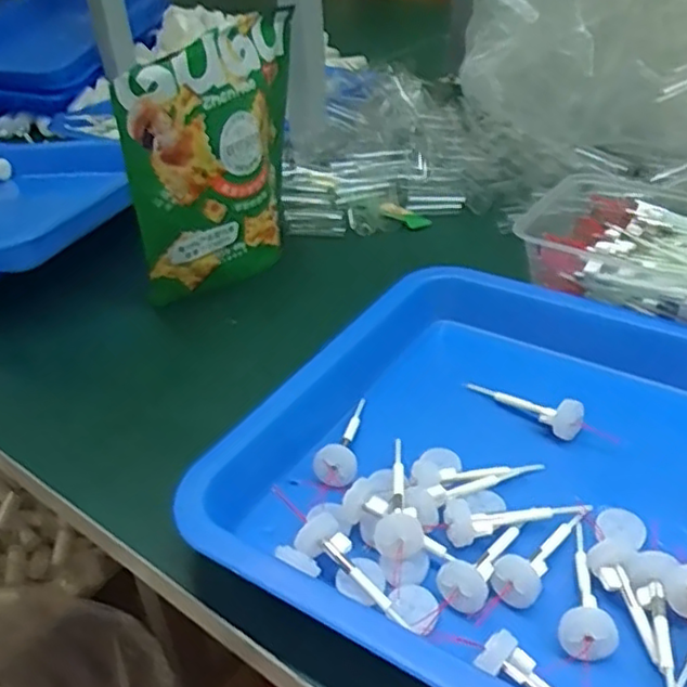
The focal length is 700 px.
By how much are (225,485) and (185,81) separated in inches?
9.86

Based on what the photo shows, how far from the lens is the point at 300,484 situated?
355mm

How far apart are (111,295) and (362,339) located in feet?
0.86

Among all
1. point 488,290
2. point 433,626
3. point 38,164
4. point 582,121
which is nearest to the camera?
point 433,626

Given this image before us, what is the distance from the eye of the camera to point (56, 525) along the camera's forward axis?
0.86 meters

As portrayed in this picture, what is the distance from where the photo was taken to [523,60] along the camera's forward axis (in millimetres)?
649

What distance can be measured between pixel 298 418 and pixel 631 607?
178 millimetres

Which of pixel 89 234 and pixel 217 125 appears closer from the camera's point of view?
pixel 217 125

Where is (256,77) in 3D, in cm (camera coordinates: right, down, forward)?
(-6.1, -18.5, 48.5)

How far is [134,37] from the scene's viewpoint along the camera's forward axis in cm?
89.7

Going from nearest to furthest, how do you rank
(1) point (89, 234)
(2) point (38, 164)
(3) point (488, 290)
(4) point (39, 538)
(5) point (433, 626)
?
(5) point (433, 626)
(3) point (488, 290)
(1) point (89, 234)
(2) point (38, 164)
(4) point (39, 538)

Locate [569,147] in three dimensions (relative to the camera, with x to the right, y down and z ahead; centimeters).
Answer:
(19.8, -17.1, 61.2)

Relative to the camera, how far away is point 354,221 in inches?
23.64

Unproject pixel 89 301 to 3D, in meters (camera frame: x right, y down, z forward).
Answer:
(-0.211, -0.035, 0.580)

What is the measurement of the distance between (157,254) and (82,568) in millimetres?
571

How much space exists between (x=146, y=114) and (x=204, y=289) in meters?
0.14

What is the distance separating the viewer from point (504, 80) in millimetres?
682

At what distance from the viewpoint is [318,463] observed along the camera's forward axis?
1.134 ft

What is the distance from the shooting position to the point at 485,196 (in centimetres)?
61.2

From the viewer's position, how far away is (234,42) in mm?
457

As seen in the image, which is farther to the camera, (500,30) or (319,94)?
(319,94)

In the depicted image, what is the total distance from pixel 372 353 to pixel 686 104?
14.93 inches

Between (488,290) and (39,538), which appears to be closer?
(488,290)
